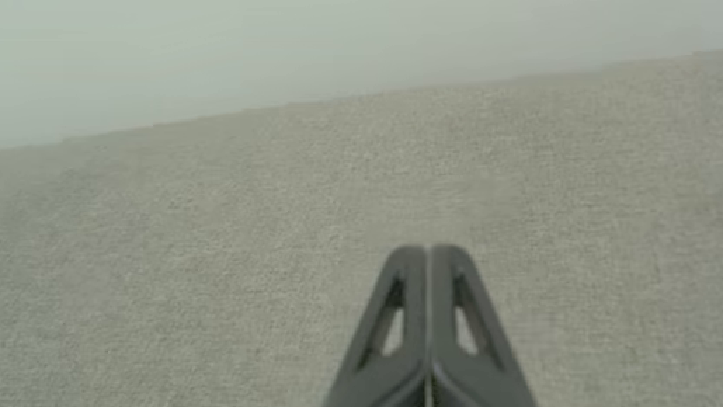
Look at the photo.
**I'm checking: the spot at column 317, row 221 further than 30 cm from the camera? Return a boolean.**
true

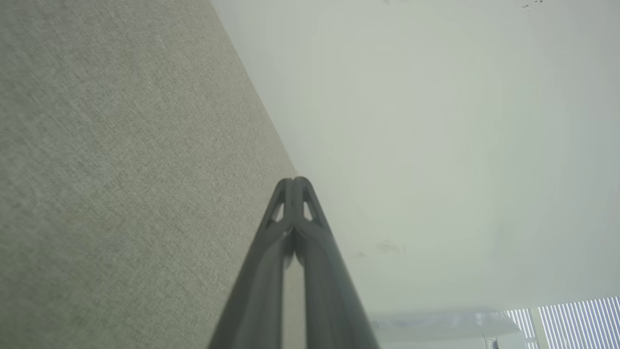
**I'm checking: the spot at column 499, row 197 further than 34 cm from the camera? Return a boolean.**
true

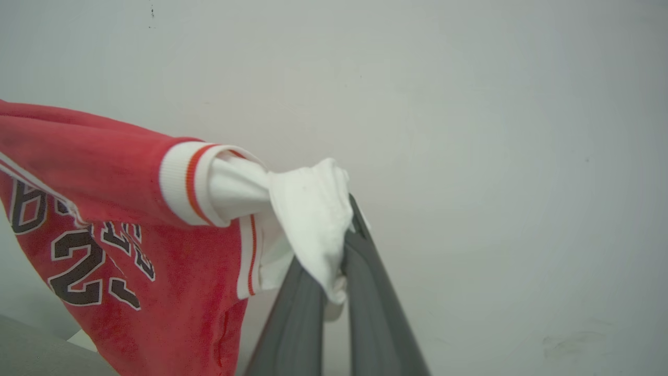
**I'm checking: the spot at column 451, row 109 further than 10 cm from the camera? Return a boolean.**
true

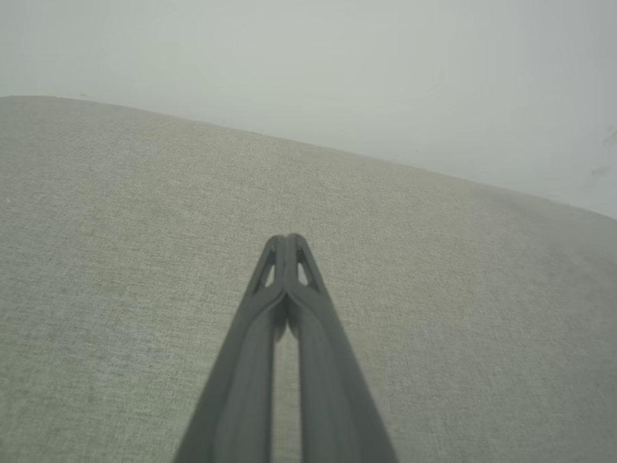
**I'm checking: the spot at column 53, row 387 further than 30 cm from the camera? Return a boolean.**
false

